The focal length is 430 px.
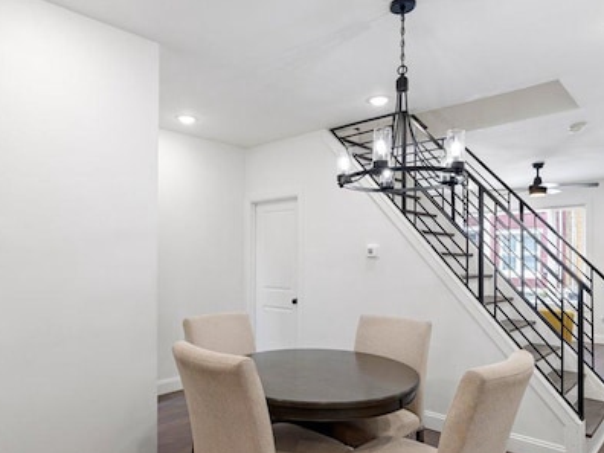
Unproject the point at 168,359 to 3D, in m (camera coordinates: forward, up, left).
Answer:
(4.14, -1.31, 1.32)

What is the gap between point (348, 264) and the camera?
3982 millimetres

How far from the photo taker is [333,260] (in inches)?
161

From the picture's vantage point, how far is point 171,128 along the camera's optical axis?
426cm

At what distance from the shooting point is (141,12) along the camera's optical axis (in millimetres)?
2315

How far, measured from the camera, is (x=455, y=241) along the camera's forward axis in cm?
422

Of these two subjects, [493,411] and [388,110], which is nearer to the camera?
[493,411]

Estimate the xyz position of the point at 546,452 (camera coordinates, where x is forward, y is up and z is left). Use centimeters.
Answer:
(275, -149, -161)

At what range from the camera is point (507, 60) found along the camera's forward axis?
284cm

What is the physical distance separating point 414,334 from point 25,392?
6.97 ft

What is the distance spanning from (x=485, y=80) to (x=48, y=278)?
3028 millimetres

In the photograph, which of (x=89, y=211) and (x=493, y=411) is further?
(x=89, y=211)

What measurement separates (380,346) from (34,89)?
7.95 ft

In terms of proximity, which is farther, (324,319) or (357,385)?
(324,319)

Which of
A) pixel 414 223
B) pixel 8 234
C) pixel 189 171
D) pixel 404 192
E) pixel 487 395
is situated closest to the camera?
pixel 487 395

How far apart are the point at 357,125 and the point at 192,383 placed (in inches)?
118

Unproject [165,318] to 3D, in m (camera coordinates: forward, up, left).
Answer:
(4.12, -0.90, 1.33)

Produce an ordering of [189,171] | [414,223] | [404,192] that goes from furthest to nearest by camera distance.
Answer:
[189,171] → [414,223] → [404,192]

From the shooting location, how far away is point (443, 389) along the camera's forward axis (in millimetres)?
3294

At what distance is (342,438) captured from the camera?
7.38 ft

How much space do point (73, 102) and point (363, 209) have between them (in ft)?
7.96

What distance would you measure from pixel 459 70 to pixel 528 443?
2550mm

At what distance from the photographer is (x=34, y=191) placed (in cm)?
209
